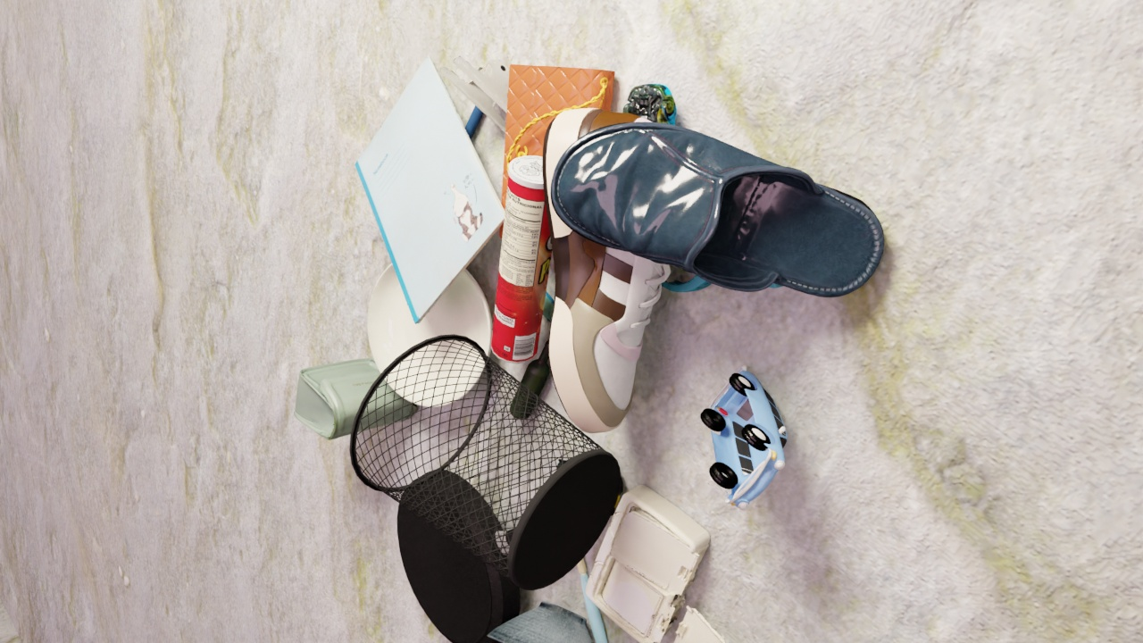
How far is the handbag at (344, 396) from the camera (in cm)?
102.9
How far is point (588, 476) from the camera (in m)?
0.83
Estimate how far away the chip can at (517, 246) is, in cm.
80.4
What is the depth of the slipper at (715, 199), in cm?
62.6
